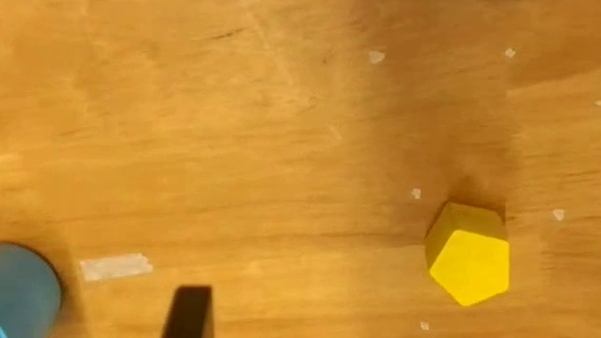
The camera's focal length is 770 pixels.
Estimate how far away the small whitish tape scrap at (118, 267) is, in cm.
44.0
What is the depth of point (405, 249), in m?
0.408
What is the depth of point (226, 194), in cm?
40.8
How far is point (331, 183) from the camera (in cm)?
39.9
